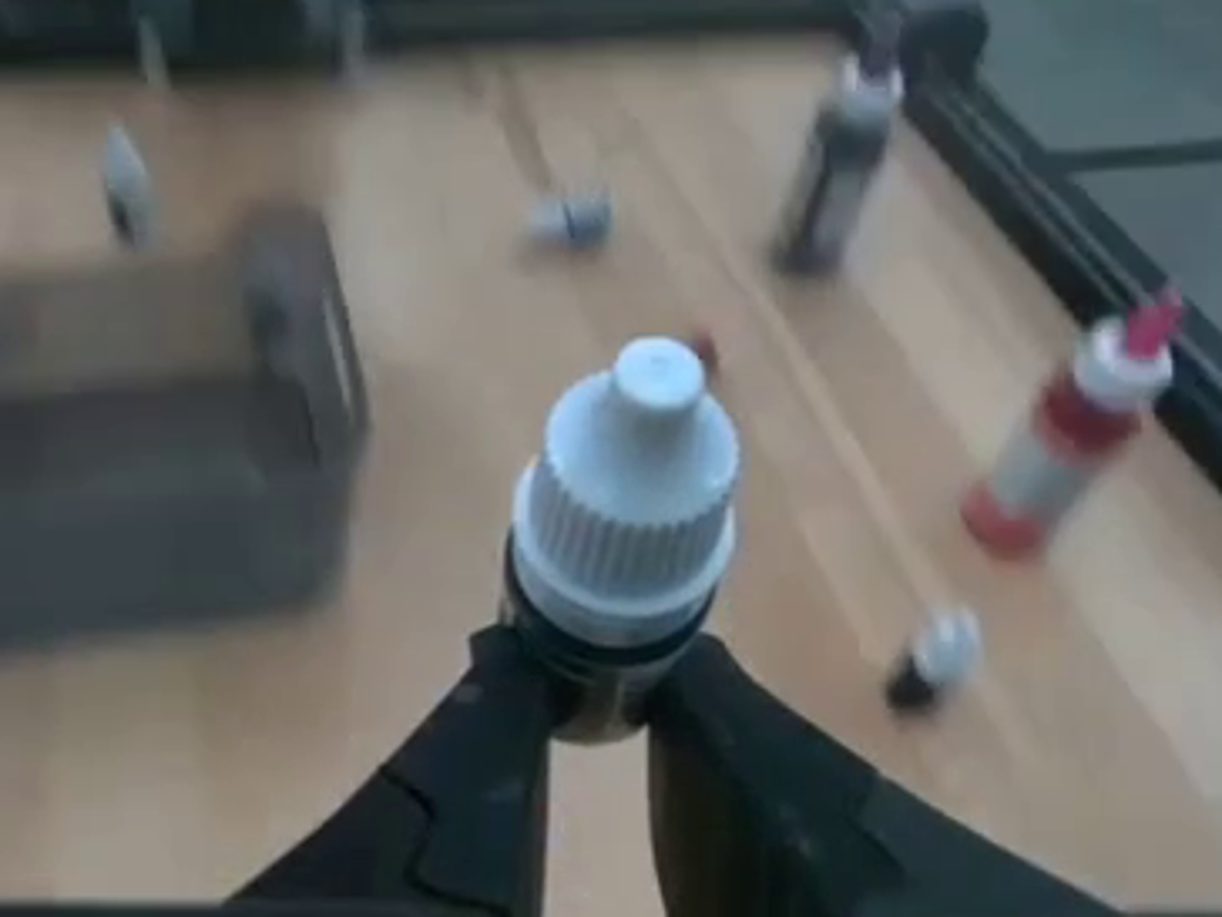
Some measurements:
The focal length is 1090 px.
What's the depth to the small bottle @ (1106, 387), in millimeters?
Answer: 367
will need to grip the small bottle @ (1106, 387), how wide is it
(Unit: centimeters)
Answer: 3.3
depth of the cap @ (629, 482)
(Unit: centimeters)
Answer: 7.9
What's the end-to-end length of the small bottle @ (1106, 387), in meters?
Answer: 0.110
